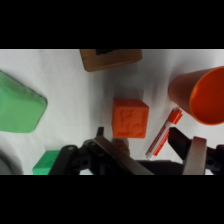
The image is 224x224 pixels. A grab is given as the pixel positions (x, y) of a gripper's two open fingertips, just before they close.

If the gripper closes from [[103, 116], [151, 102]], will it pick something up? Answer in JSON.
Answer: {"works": true}

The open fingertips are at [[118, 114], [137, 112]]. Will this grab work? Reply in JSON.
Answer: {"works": false, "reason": "too_narrow"}

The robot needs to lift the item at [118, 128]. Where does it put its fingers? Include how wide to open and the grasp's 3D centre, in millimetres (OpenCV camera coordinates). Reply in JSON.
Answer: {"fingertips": [[104, 115], [150, 117]], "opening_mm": 86, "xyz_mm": [28, 5, 223]}

